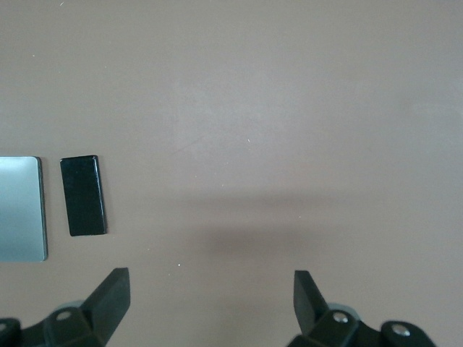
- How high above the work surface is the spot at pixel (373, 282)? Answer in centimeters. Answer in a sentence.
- Measured up from the work surface, the spot at pixel (373, 282) is at 0.0 cm.
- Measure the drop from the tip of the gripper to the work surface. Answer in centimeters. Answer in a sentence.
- The fingertips are 38.4 cm off the work surface.
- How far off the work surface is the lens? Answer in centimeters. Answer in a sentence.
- The lens's height over the work surface is 54.1 cm.
